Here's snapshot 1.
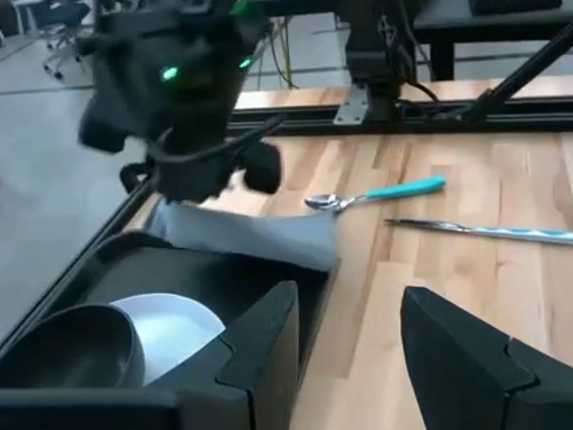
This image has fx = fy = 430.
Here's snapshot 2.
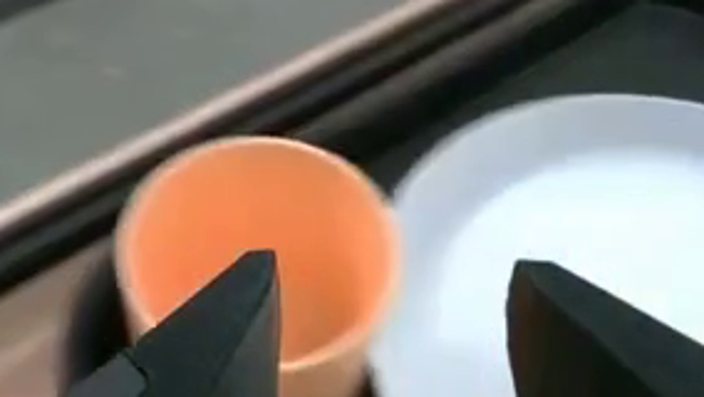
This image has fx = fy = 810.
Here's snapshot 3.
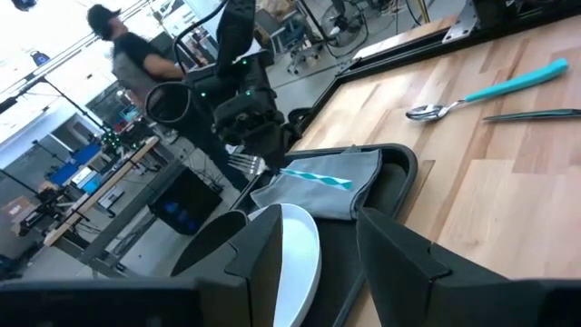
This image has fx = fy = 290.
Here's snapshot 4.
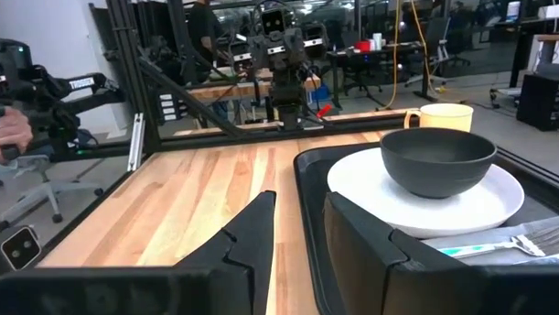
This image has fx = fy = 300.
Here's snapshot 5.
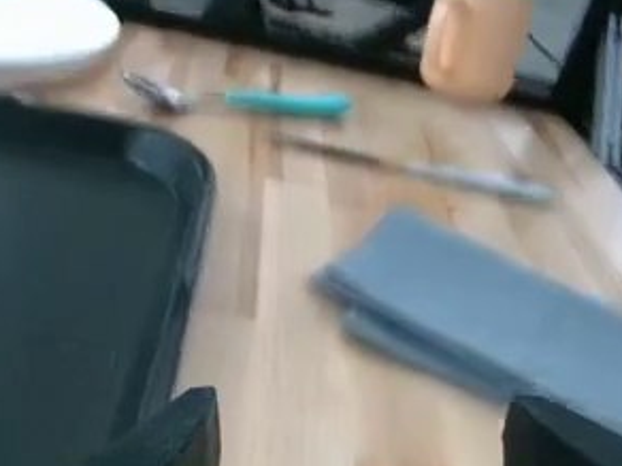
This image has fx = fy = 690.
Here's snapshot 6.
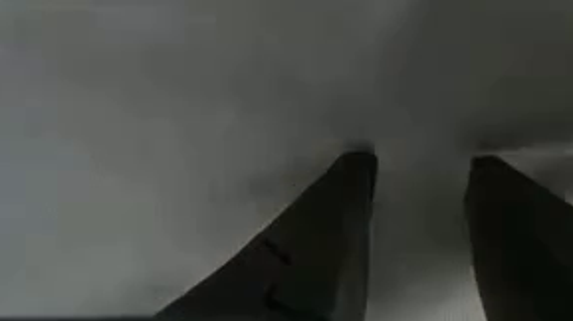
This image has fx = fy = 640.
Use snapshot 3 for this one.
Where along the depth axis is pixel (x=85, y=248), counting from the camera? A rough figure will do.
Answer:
266 cm.
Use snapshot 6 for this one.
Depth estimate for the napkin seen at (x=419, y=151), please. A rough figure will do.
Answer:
11 cm.
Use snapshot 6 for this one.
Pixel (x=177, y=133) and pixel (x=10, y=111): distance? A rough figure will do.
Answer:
3 cm.
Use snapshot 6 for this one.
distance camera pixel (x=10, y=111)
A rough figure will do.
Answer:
11 cm.
